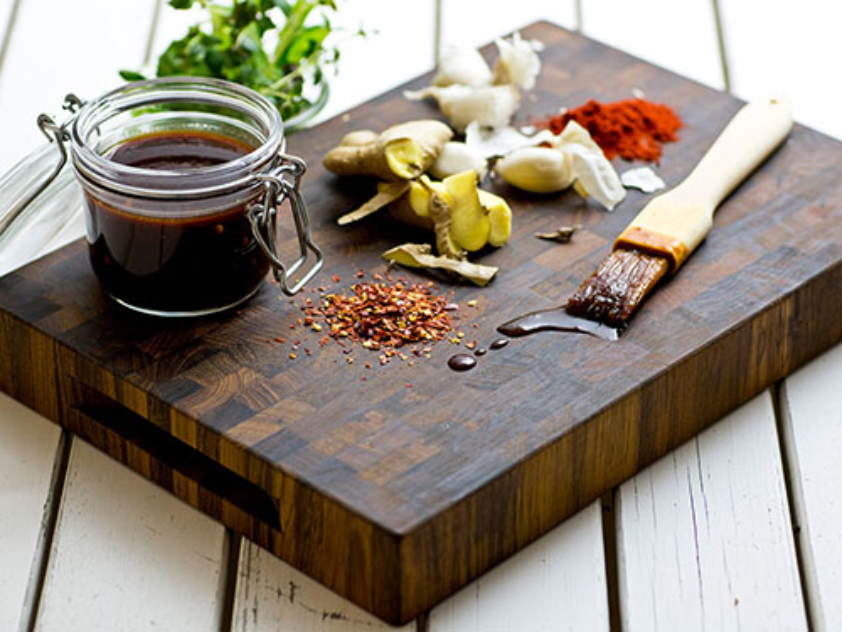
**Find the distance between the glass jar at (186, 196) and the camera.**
It's roughly 102.3 cm from the lens.

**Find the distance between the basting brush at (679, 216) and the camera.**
It's roughly 111.6 cm from the lens.

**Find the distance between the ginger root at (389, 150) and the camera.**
It's roughly 113.0 cm from the lens.

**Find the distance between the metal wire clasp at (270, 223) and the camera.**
It's roughly 105.8 cm from the lens.

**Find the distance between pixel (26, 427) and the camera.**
It's roughly 108.1 cm from the lens.

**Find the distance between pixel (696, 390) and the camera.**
It's roughly 105.5 cm from the lens.

